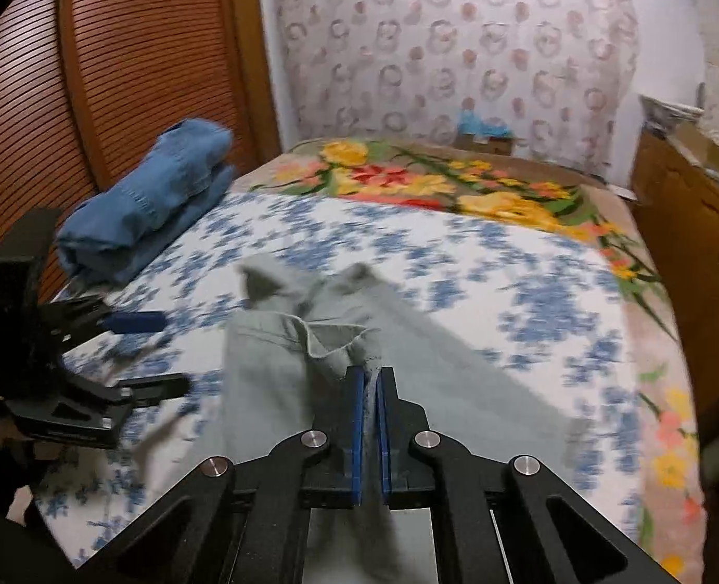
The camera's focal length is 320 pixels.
(1) Distance, the surface at (360, 288) to the surface at (300, 111)? I need it in cm. Number only.
Solution: 225.8
(2) Distance, the surface at (392, 326) to the surface at (530, 40)? I need it in cm. Number only.
Solution: 196.1
(3) Distance, the surface at (589, 464) to the surface at (277, 419)? I need it in cm. Number only.
Solution: 19.2
(4) Figure out the depth difference between the surface at (360, 288) and the closer surface at (277, 419)
I need it in cm. Number only.
Solution: 7.7
(5) Compute the depth of the surface at (392, 326) in camera coordinates. I need it in cm. Number only.
Solution: 22.1
(6) What's the depth to the surface at (300, 111)? I need it in cm. Number only.
Solution: 204.3
(7) What's the camera depth reading for the surface at (530, 40)? I need it in cm. Number only.
Solution: 120.2
